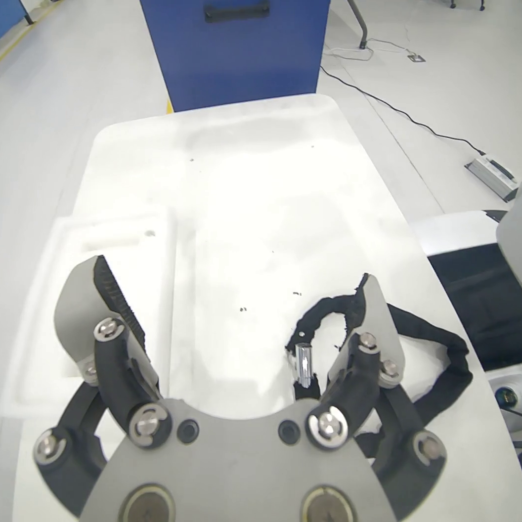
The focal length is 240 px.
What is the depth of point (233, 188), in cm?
45.0
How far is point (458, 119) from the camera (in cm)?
145.5
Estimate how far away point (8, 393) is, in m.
0.269
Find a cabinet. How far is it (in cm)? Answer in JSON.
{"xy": [236, 55], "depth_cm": 54.6}
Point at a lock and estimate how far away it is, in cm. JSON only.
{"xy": [455, 368], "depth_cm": 26.2}
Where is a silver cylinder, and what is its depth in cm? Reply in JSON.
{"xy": [303, 364], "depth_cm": 26.3}
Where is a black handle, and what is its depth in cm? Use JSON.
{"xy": [236, 12], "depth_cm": 46.7}
